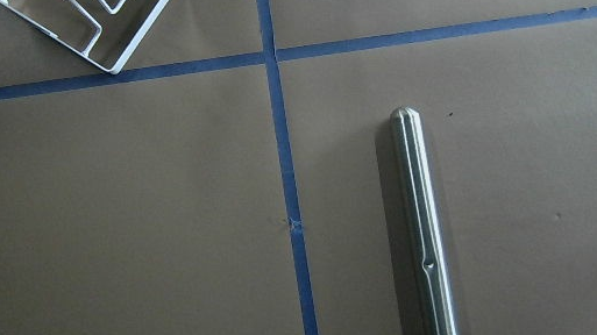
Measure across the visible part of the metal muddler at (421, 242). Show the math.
Physical size: about 2.3 cm
Endpoints: (410, 245), (441, 239)
Size in the image = sqrt((441 - 410)^2 + (245 - 239)^2) = 32 px
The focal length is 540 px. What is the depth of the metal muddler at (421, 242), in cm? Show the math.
Distance = focal length * physical size / size in the image = 540 * 2.3 / 32 = 38.8 cm
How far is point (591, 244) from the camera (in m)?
0.42
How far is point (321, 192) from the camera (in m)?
0.42
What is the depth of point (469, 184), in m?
0.43
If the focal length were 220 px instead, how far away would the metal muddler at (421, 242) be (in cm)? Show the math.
Distance = focal length * physical size / size in the image = 220 * 2.3 / 32 = 15.8 cm
